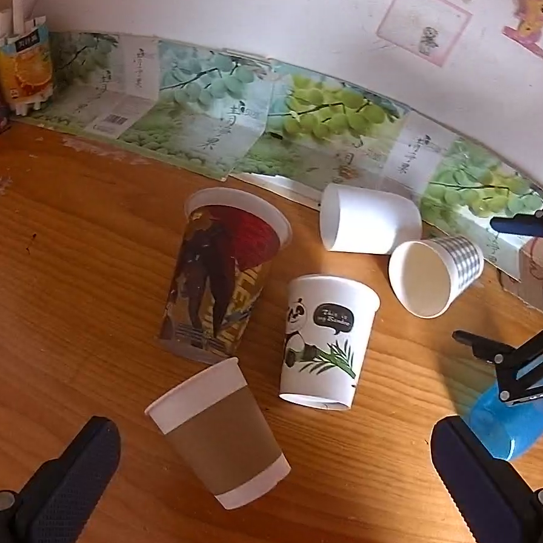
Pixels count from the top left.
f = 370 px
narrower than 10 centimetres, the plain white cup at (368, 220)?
yep

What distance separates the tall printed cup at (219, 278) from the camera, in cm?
~24.6 centimetres

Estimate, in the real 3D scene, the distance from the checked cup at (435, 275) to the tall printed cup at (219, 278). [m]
~0.188 metres

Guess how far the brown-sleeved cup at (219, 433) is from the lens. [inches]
~8.2 inches

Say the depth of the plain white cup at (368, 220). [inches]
~12.5 inches

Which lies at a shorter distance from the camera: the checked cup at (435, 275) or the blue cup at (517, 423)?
the blue cup

